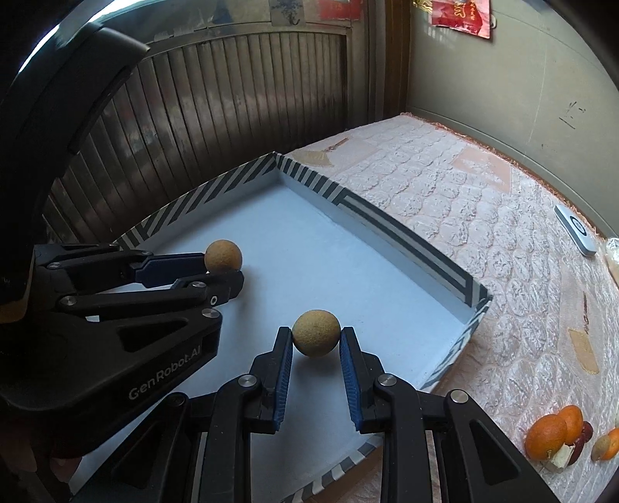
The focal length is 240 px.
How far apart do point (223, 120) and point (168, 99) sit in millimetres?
102

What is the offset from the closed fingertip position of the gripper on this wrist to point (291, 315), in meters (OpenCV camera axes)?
(-0.014, -0.011, 0.020)

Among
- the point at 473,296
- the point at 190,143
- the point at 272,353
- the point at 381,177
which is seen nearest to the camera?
the point at 272,353

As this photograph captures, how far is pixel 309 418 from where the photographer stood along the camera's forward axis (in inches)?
4.37

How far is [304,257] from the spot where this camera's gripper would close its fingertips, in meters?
0.069

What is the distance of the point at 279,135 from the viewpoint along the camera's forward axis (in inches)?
15.72

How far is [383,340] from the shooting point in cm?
13.5

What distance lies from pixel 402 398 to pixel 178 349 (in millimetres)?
71

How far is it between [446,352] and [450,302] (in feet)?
0.107

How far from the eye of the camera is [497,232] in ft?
0.617

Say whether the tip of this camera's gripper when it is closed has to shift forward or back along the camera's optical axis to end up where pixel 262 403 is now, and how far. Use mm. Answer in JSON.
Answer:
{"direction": "back", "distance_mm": 61}

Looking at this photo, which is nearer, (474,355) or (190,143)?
(474,355)

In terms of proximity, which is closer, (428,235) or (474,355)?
(474,355)

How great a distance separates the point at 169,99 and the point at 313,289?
0.323 m

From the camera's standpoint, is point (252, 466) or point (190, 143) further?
point (190, 143)

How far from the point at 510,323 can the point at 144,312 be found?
8.74 inches

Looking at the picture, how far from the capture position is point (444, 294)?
0.451ft

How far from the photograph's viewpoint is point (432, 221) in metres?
0.198

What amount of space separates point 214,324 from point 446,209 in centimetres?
23.1

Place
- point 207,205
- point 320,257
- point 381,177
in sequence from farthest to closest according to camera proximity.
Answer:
point 381,177
point 207,205
point 320,257

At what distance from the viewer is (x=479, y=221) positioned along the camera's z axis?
20.0cm

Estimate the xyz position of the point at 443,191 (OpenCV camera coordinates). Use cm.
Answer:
(15.0, -9.5, 22.8)

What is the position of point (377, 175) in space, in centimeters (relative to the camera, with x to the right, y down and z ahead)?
(7.6, -11.4, 24.9)

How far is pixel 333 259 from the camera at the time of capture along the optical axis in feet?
0.571

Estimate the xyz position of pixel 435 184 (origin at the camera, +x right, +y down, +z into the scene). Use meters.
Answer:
(0.144, -0.105, 0.236)

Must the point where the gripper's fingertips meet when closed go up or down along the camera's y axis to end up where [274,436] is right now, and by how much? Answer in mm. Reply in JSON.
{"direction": "down", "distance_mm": 49}

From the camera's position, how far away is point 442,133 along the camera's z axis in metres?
0.352
